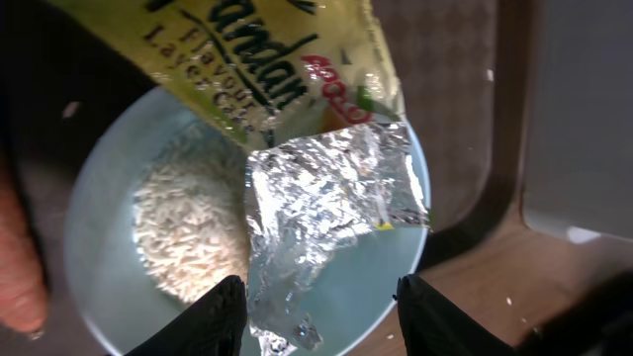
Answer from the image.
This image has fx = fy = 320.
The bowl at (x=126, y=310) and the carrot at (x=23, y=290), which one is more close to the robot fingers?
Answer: the bowl
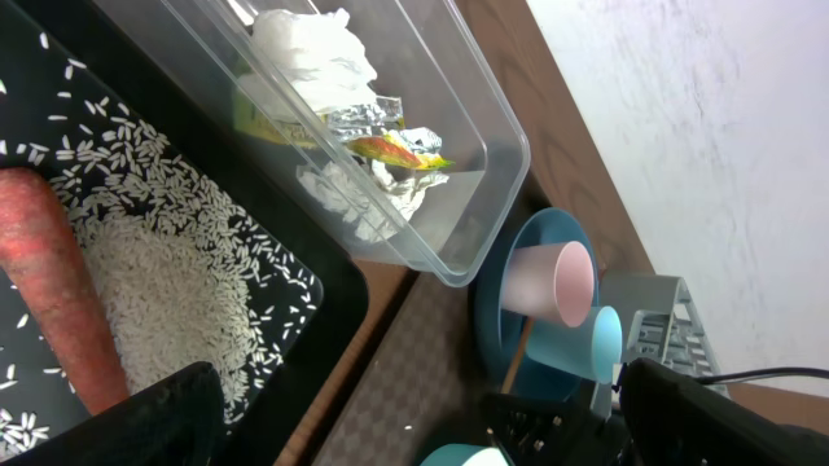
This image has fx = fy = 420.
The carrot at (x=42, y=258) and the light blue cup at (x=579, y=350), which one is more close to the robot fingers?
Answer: the carrot
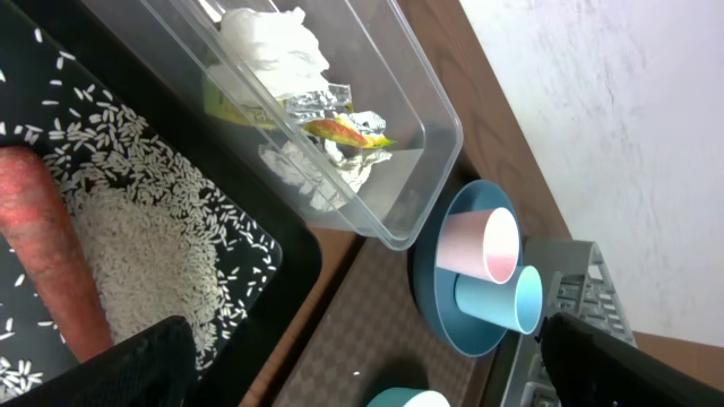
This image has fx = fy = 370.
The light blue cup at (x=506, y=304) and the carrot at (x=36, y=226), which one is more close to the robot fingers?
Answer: the carrot
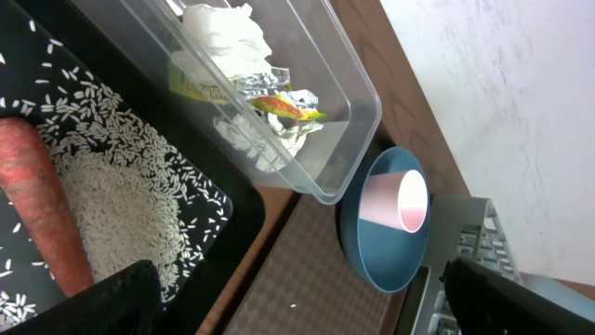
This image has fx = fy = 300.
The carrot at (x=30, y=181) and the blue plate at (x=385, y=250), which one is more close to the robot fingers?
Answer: the carrot
